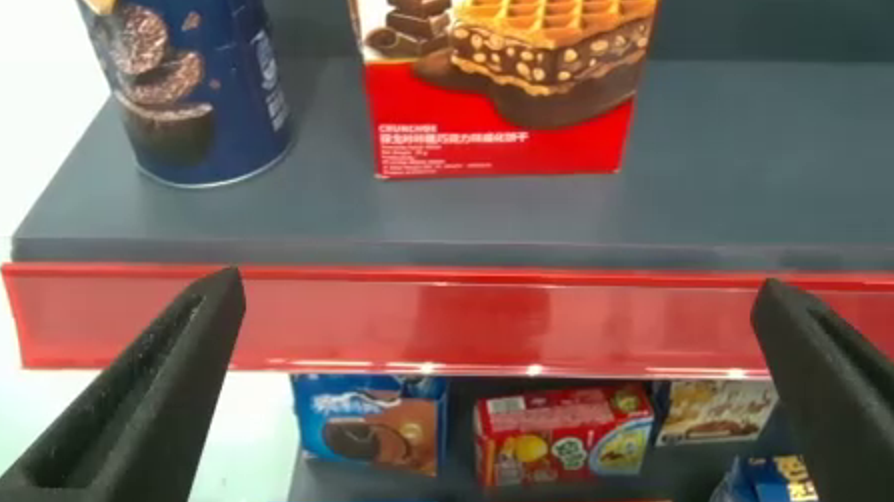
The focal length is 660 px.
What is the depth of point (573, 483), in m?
0.61
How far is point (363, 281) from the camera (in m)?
0.23
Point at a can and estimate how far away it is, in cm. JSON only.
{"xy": [177, 17], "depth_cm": 20.8}
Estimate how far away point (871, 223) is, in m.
0.24
